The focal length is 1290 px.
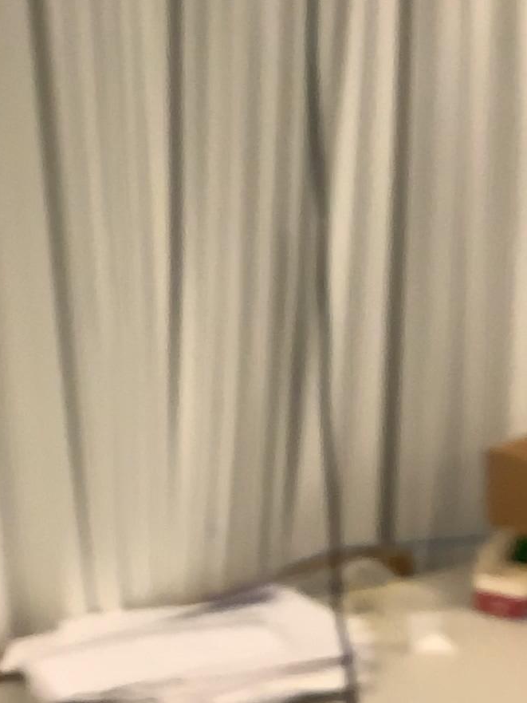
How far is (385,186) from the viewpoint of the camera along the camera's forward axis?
209cm

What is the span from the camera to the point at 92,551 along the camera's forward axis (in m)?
1.91

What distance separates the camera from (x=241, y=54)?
1875 mm

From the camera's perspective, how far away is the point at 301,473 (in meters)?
2.11

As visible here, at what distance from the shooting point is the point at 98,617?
72.0 inches

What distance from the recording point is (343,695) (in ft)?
4.84

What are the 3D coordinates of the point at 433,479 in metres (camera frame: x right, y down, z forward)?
(0.30, 0.22, 2.29)

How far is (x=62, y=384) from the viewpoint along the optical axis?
6.02ft

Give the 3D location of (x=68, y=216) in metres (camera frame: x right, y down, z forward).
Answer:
(-0.27, -0.19, 1.78)

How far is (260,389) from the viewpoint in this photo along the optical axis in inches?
79.3

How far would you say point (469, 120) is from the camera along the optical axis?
217cm

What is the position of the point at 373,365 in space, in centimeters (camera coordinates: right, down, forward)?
(18, 2, 215)
